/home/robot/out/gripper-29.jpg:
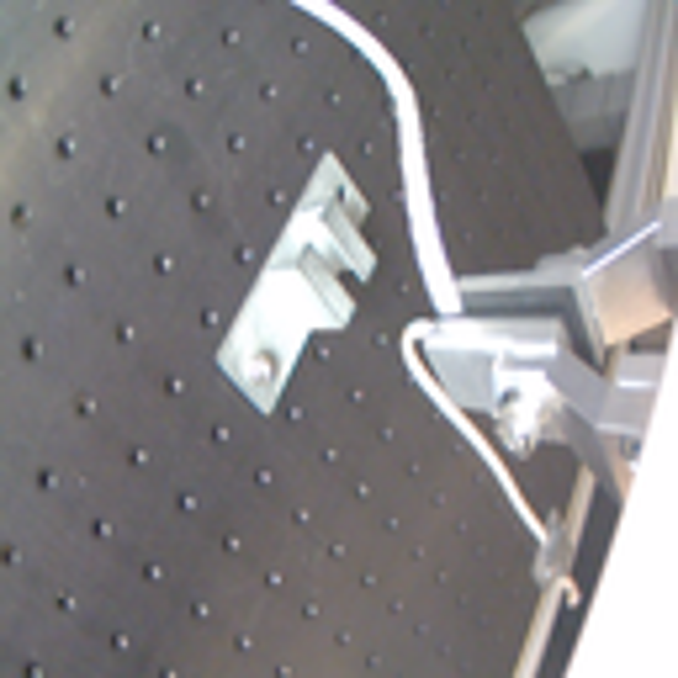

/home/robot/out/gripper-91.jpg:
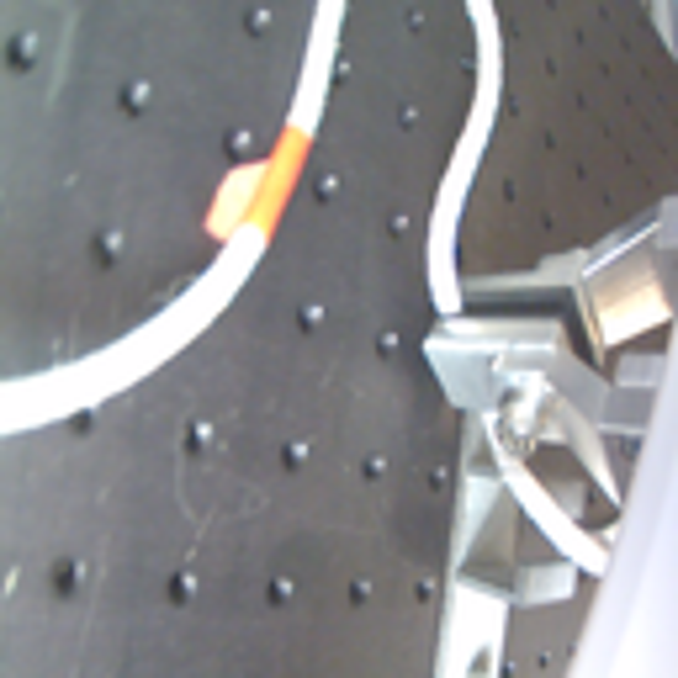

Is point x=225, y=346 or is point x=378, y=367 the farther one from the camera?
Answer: point x=378, y=367
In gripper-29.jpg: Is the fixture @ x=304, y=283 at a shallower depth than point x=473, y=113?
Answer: Yes.
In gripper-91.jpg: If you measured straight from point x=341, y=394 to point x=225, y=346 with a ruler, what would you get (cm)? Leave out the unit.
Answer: 3.3
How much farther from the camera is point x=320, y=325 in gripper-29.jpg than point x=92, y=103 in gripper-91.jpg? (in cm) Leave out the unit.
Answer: 13.2
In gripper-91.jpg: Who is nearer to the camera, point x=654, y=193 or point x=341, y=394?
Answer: point x=341, y=394
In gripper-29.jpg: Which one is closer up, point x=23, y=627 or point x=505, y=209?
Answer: point x=23, y=627
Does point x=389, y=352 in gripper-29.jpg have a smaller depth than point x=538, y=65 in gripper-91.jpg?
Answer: No.
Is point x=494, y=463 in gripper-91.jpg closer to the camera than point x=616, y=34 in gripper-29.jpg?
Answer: Yes.
